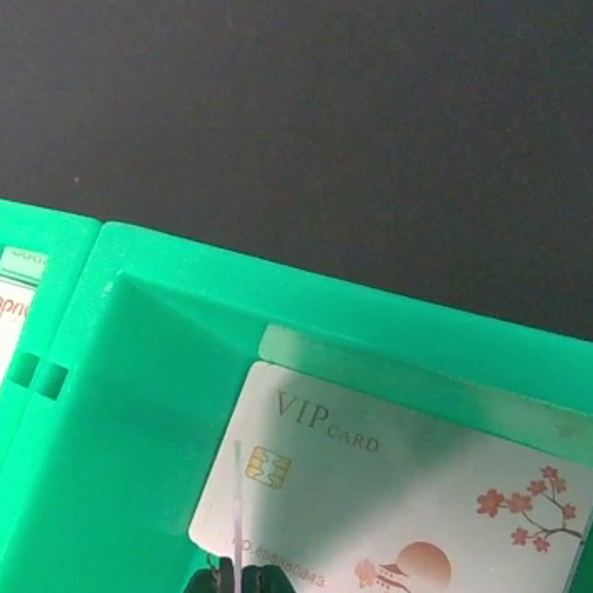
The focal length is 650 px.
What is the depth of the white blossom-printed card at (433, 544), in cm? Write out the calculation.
Actual size: about 8.8 cm
Edges: (212, 466), (567, 591)
Apparent size = sqrt((567 - 212)^2 + (591 - 466)^2) = 376 px
Depth = focal length * actual size / apparent size = 650 * 8.8 / 376 = 15.2 cm
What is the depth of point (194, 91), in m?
0.232
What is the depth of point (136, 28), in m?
0.253
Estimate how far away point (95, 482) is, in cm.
13.6
